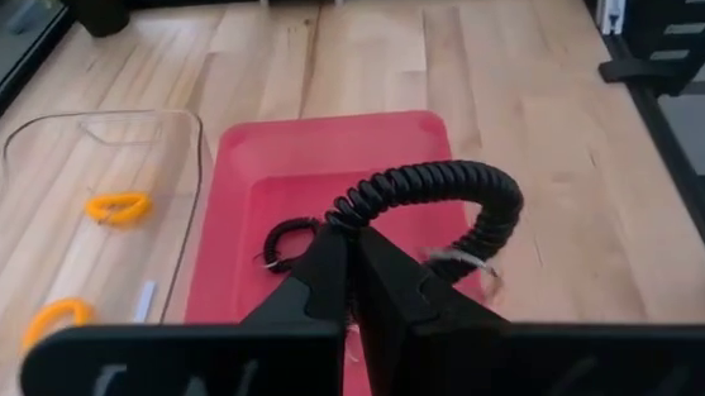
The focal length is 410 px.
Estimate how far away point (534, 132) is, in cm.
39.7
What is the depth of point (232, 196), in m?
0.360
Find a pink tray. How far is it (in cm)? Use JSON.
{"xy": [290, 163], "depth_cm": 39.1}
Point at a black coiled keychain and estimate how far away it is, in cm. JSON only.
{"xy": [439, 181], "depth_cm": 10.4}
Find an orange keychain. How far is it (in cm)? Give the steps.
Pixel: (115, 209)
Edges: (85, 209), (149, 209)
Size in the image = 149 - 85 = 64 px
True size: about 6.3 cm
Depth = focal length * true size / size in the image = 410 * 6.3 / 64 = 40.4 cm
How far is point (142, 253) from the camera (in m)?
0.374
